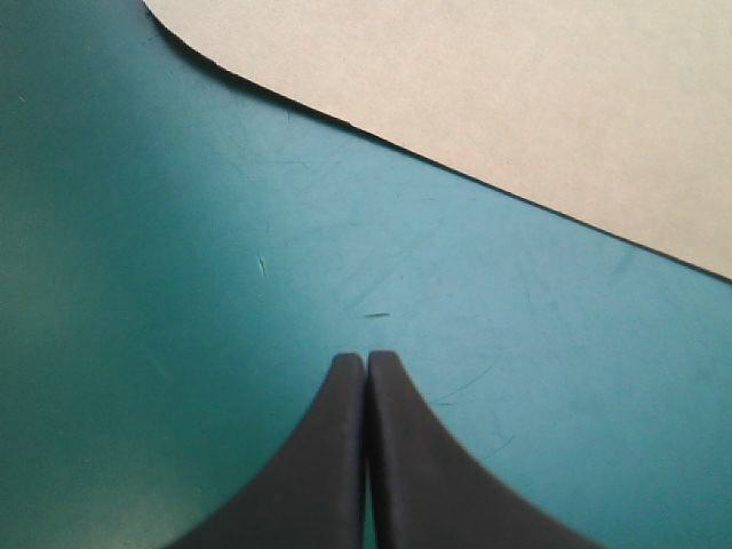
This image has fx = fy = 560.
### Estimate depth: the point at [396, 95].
About 9.9 inches

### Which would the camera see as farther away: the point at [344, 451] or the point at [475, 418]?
The point at [475, 418]

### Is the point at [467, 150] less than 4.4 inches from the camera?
No

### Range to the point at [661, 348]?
About 8.4 inches

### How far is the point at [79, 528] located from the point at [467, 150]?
About 8.1 inches

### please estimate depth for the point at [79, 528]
About 7.9 inches

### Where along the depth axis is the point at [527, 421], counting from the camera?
About 8.1 inches

